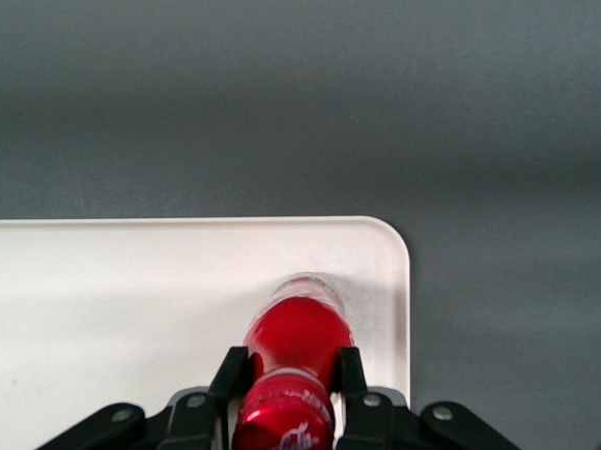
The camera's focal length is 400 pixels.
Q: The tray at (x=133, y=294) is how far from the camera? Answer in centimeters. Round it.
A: 31
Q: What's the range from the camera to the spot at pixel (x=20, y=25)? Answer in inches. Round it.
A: 13
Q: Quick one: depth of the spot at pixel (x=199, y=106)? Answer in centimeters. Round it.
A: 31
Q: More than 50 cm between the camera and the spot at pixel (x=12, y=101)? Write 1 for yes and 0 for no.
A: 0
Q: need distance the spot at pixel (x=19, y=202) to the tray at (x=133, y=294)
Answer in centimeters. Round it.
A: 12
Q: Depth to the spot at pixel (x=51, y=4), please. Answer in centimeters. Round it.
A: 32
